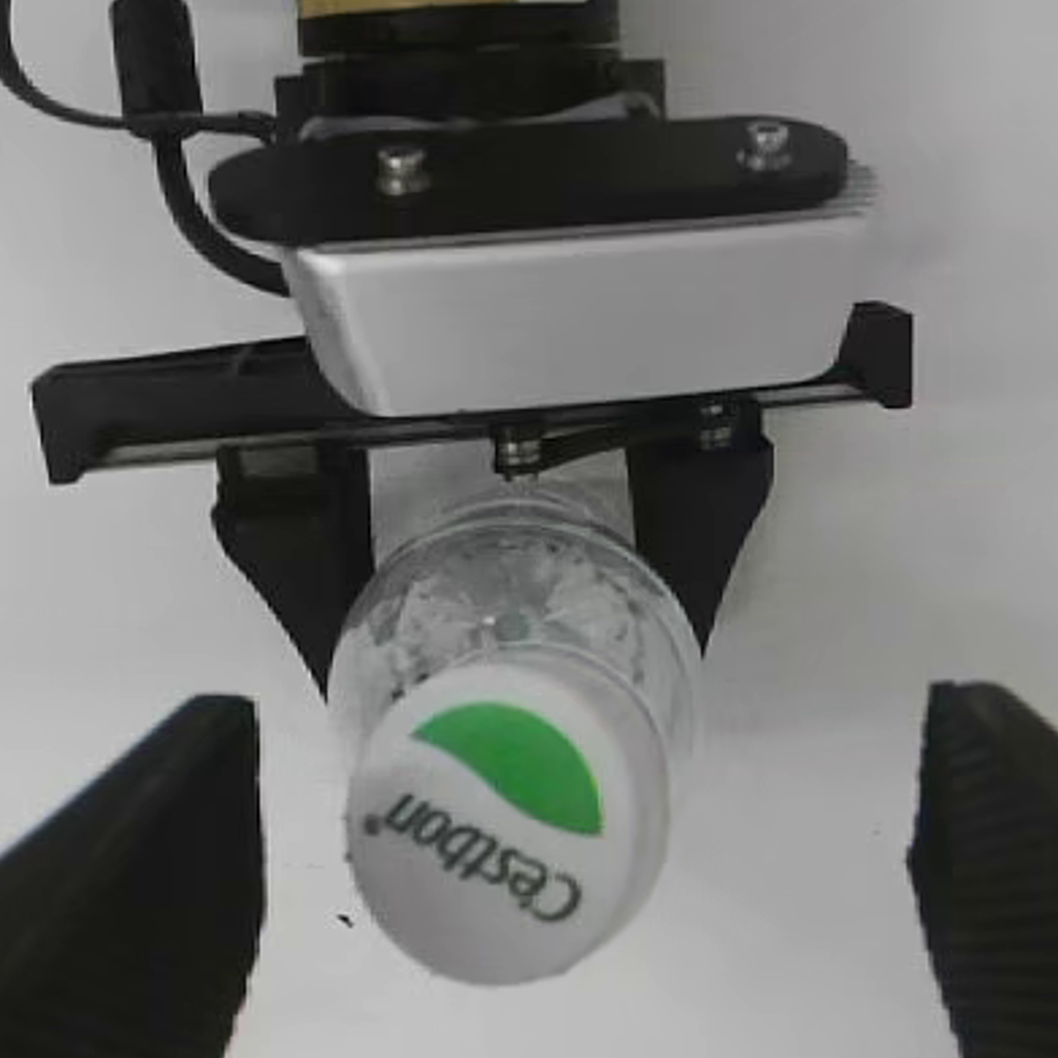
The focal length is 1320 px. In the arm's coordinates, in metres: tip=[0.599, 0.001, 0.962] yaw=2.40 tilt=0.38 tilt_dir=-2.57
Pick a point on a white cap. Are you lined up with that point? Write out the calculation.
White cap: pixel (512, 829)
Spot straight below the gripper: (581, 747)
Error right in the image ≈ -0.007 m
Error up in the image ≈ -0.008 m
Image right, in the arm's axes = (cos(yaw), sin(yaw)) = (cos(2.40), sin(2.40)) = (-0.737, 0.675)
Image up, in the arm's axes = (-sin(yaw), cos(yaw)) = (-0.675, -0.737)
Move = error right × image right + error up × image up = -0.007 × (-0.737, 0.675) + (-0.008) × (-0.675, -0.737) = (0.011, 0.001) m
Goal = tip + move = (0.599, 0.001) + (0.011, 0.001) = (0.610, 0.002) m
Length of the move = √(0.011² + 0.001²) = 0.011 m
Lined up (within 0.02 m)? 0.011 < 0.02, so yes
